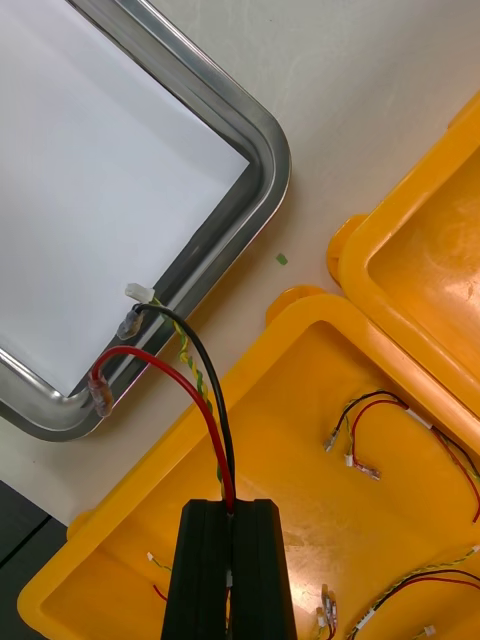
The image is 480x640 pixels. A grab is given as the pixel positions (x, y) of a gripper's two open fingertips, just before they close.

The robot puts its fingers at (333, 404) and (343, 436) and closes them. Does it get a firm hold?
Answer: No

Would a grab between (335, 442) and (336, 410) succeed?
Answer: No

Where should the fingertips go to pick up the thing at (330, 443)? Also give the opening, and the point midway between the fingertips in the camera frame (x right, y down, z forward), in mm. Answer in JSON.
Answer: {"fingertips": [[322, 412], [354, 428]], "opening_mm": 28, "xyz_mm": [78, 74, 289]}

